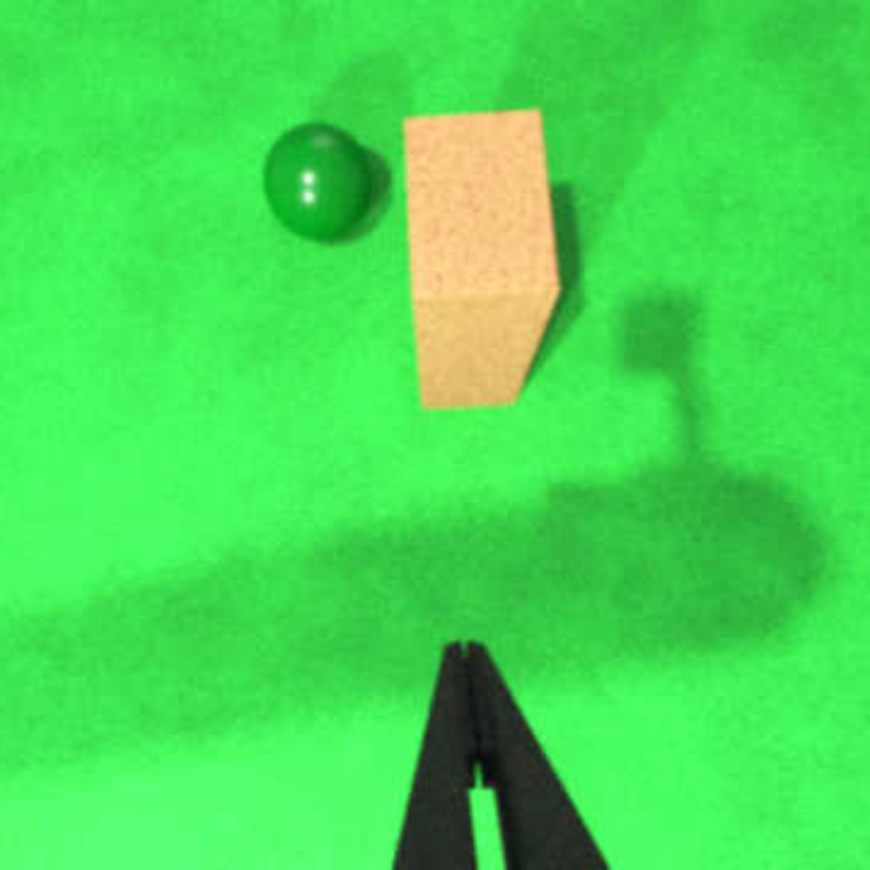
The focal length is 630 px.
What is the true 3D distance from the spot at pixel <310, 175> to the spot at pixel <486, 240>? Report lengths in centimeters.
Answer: 15cm
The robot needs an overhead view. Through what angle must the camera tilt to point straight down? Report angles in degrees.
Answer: 14°
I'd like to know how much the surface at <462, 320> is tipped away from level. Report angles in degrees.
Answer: 90°
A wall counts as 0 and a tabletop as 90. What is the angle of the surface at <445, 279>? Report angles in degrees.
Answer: 90°
